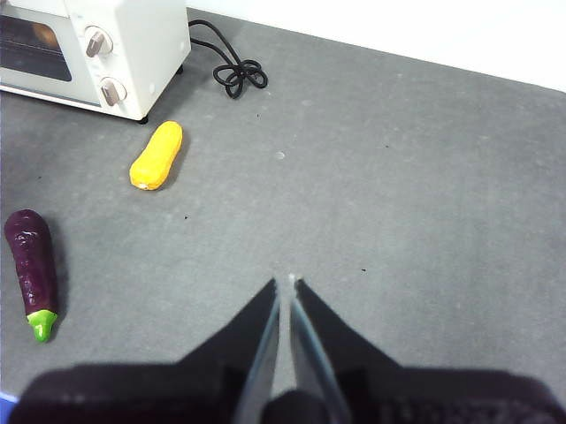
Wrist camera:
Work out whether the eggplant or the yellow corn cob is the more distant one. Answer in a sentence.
The more distant is the yellow corn cob.
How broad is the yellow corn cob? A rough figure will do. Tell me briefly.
4 centimetres wide.
